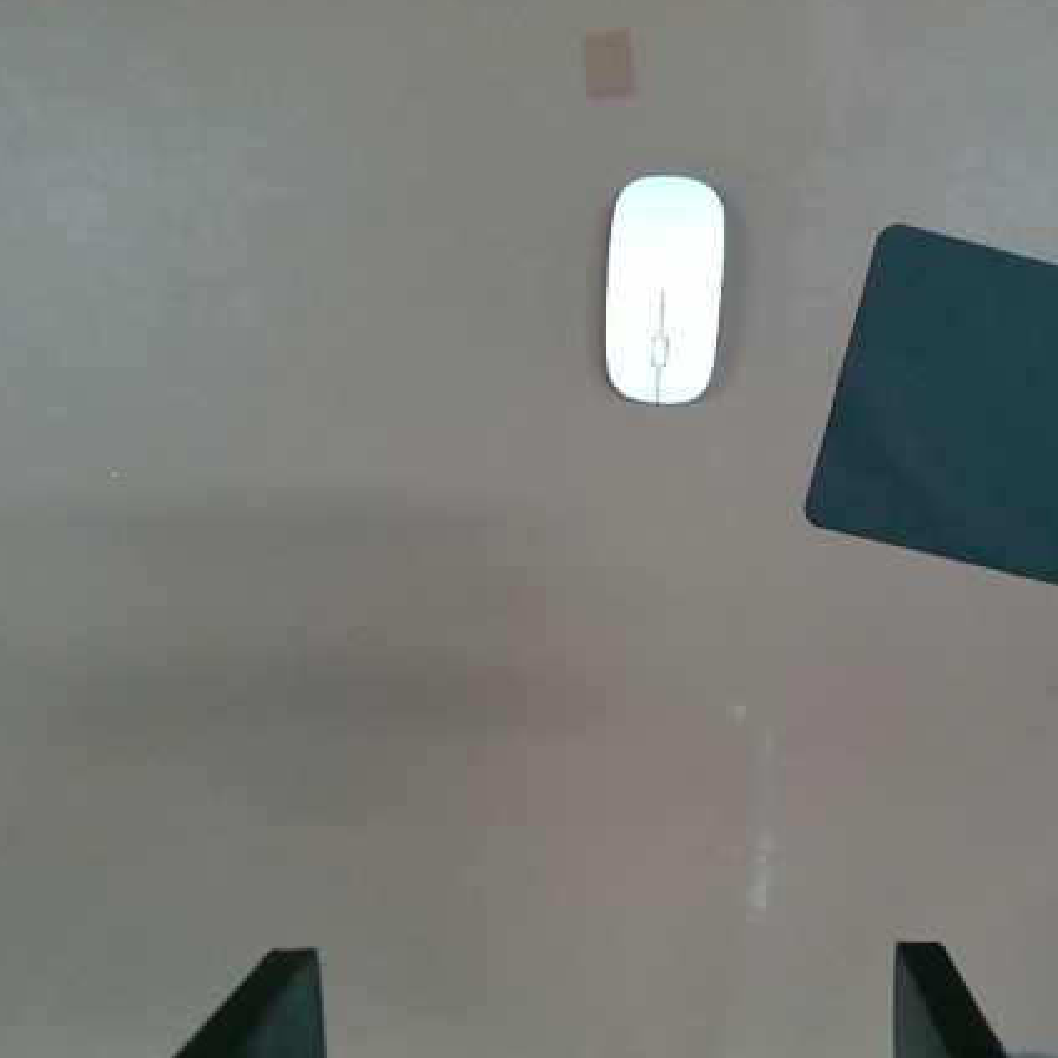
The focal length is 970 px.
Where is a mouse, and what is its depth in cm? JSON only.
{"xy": [669, 223], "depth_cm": 48.4}
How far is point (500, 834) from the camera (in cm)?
59.1
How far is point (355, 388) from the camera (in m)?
0.522
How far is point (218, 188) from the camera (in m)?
0.496
